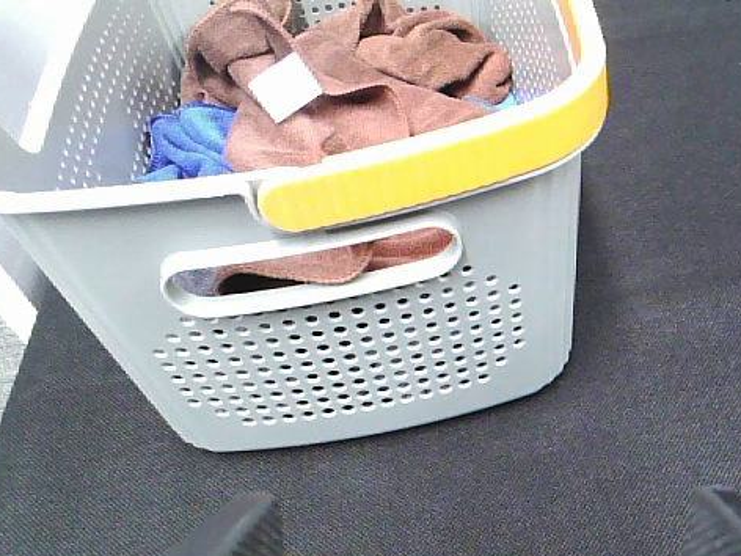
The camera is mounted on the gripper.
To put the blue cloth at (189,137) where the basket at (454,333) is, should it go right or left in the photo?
right

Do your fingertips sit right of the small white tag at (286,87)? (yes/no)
yes

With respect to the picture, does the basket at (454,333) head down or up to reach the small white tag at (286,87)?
up

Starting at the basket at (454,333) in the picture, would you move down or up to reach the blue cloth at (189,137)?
up

